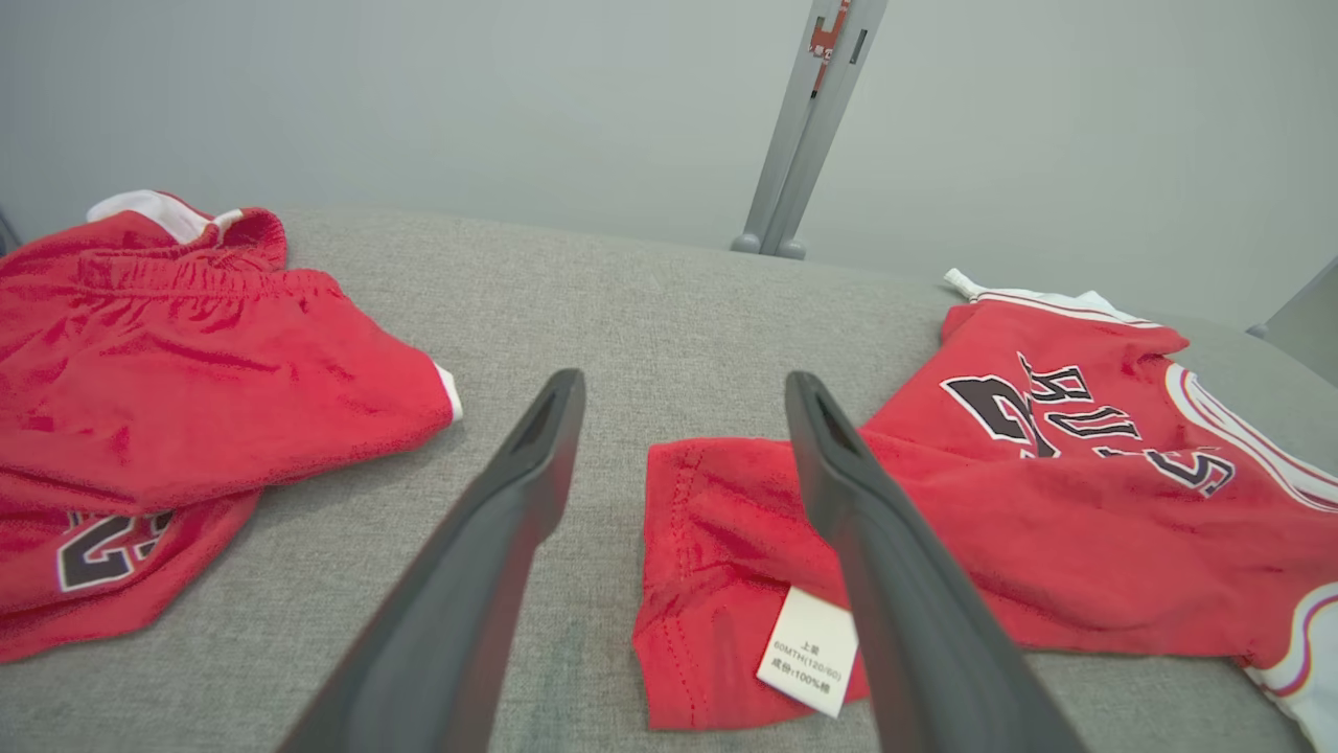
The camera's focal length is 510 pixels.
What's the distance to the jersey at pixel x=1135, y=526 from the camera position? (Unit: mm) Somewhere near 214 mm.
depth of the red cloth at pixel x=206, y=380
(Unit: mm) It's 172 mm away.
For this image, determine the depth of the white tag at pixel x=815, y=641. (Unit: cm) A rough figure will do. 16 cm.
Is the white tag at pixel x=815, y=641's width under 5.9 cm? yes
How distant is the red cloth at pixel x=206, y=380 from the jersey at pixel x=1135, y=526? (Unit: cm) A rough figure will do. 37 cm or so.
